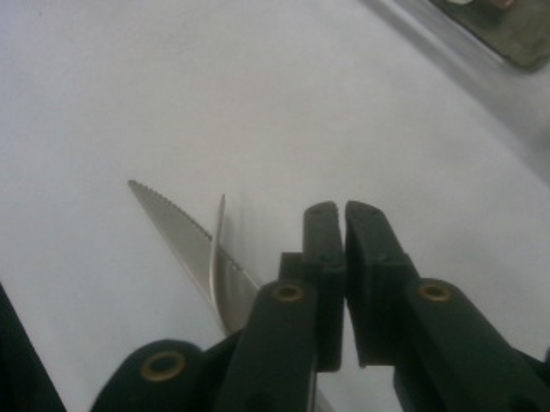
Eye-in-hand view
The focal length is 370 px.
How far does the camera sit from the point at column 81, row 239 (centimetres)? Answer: 18.2 centimetres
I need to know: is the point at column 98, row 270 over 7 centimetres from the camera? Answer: Yes
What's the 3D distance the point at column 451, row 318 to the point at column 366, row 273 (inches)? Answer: 0.7 inches
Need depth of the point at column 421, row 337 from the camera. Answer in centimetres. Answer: 5.8 centimetres
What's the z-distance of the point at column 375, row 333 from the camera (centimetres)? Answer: 7.5 centimetres
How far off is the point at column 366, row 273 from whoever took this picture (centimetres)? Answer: 7.4 centimetres
